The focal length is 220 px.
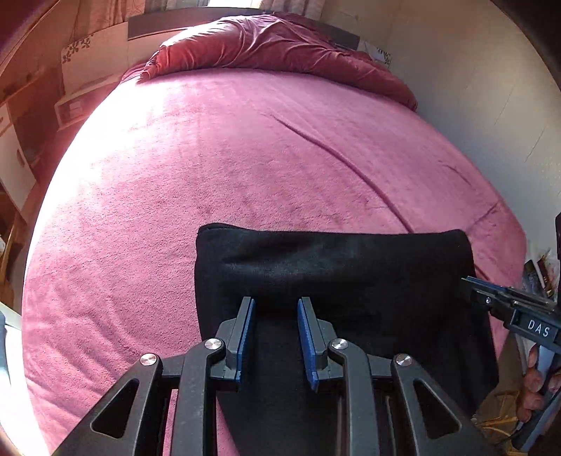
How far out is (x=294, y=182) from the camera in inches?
12.20

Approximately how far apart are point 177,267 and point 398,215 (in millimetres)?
335

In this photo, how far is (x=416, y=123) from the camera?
30.88 inches

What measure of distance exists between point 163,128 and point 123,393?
18.02 inches

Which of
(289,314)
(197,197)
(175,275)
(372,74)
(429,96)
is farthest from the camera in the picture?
(429,96)

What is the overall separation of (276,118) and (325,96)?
0.346 m

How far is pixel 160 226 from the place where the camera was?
21.9 centimetres

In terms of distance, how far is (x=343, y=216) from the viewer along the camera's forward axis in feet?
0.949

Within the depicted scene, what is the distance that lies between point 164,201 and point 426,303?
12.22 inches

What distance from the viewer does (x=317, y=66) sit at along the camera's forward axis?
75.0 centimetres

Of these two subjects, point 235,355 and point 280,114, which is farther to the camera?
point 280,114

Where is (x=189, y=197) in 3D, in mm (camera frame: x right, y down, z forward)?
(-111, -61, 255)

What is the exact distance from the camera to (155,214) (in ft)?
0.740

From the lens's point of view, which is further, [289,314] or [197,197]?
[197,197]

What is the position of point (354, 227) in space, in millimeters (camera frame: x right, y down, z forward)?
(108, -24, 281)

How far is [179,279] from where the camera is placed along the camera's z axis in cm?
19.0

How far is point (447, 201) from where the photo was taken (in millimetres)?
401
